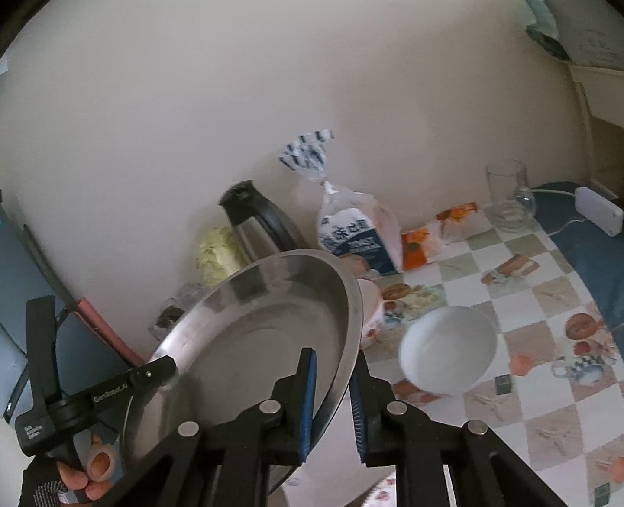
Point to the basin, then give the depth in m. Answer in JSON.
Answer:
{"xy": [252, 340], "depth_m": 0.188}

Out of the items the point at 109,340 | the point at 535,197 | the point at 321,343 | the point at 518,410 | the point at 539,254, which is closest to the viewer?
the point at 321,343

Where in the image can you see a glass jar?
(506, 192)

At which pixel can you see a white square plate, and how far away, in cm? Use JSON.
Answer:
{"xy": [322, 487], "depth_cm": 21.7}

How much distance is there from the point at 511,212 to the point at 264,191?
528mm

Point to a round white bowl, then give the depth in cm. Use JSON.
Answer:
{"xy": [447, 349], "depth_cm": 27.1}

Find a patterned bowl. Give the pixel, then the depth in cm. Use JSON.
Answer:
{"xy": [372, 305], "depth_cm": 37.6}

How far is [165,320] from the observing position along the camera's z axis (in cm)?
64.9

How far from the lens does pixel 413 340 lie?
0.287 metres

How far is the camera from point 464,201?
1.664 feet

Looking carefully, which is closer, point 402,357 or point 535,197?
point 402,357

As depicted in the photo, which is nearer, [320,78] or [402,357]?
[402,357]

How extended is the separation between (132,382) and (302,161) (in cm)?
43.4

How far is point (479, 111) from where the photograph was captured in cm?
39.3

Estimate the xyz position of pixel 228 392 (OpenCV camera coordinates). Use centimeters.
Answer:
(-6.2, 9.9, 16.8)

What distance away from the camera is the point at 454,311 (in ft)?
0.925

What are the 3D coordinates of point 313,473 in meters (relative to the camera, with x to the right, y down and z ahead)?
(-0.003, 0.262, 0.238)

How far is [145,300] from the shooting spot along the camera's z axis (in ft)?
3.285

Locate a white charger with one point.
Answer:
[599, 210]

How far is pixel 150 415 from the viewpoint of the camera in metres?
0.161

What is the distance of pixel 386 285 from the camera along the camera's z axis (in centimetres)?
46.4

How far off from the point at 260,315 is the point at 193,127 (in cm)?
56.2

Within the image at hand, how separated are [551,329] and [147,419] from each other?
1.457ft
